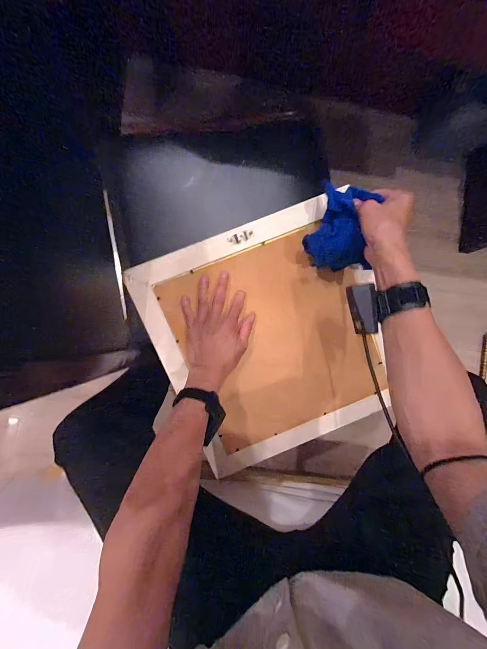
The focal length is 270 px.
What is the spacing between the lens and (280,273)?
49.1 cm

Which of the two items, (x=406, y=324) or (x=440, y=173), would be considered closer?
(x=406, y=324)

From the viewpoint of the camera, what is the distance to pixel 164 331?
0.48 meters

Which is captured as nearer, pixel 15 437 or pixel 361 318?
pixel 361 318

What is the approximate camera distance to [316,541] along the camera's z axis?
39.9 cm

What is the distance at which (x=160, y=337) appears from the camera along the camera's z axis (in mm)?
481

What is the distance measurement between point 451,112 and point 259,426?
132.2 cm

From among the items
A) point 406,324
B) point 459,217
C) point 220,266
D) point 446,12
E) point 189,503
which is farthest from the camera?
point 459,217

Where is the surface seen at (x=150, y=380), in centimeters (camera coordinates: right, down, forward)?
(-18.3, 11.2, 52.2)

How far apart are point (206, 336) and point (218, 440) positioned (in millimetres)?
216

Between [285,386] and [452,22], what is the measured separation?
1195 mm

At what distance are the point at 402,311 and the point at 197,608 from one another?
0.49m

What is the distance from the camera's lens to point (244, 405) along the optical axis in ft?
1.66

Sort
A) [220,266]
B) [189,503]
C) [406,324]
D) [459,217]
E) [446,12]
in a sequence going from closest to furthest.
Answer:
[189,503], [406,324], [220,266], [446,12], [459,217]

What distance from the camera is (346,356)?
0.52 meters

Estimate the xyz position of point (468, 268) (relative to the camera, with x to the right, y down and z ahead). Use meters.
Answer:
(1.049, -0.256, 1.243)

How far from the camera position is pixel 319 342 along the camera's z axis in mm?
507

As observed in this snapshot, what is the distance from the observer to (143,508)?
264mm

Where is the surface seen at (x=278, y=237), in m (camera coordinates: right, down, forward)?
(0.063, -0.154, 0.482)

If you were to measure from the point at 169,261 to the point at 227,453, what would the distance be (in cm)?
38.1

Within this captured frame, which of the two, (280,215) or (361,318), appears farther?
(280,215)

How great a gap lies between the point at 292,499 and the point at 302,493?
3.5 cm

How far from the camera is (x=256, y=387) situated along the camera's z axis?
50.7cm
